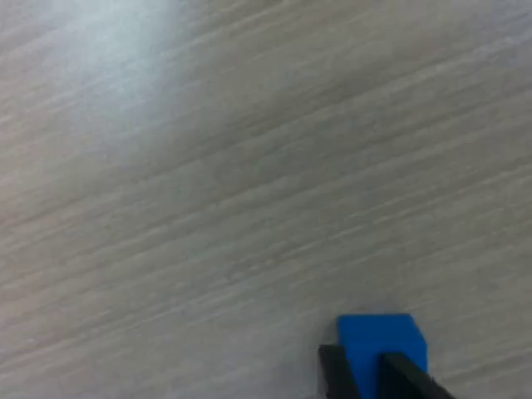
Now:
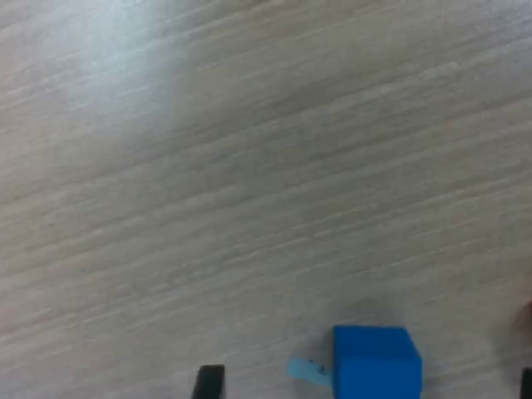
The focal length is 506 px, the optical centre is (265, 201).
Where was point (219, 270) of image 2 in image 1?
[276, 263]
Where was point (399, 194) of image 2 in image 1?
[458, 175]
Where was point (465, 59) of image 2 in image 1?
[520, 34]
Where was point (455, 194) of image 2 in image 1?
[516, 172]
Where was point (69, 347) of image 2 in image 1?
[129, 348]
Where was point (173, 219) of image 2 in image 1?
[228, 214]
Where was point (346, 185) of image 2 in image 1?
[403, 170]
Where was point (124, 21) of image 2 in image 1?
[172, 18]
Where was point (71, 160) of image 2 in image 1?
[125, 161]
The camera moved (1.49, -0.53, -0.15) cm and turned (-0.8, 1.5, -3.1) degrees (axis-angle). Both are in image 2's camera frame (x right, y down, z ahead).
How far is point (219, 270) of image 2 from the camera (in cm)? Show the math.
Same point in image 1: (276, 263)
Lens distortion: small
Corrected for the turn = (276, 263) rotated by (0.8, -1.5, 3.1) degrees = (260, 256)
Parallax in x = 260 - 219 = 41 px
Pixels from centre = 260 - 265 = -5 px
Depth = (focal length * move right - pixels from centre * move ahead) / parallax = (506 * 1.49 - (-5) * (-0.15)) / 41 = (753.94 - 0.75) / 41 = 753.19 / 41 = 18.4 cm
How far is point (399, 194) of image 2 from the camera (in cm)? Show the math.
Same point in image 1: (458, 175)
Lens distortion: small
Corrected for the turn = (458, 175) rotated by (0.8, -1.5, 3.1) degrees = (444, 178)
Parallax in x = 444 - 399 = 45 px
Pixels from centre = 444 - 265 = 179 px
Depth = (focal length * move right - pixels from centre * move ahead) / parallax = (506 * 1.49 - 179 * (-0.15)) / 45 = (753.94 - (-26.85)) / 45 = 780.79 / 45 = 17.4 cm
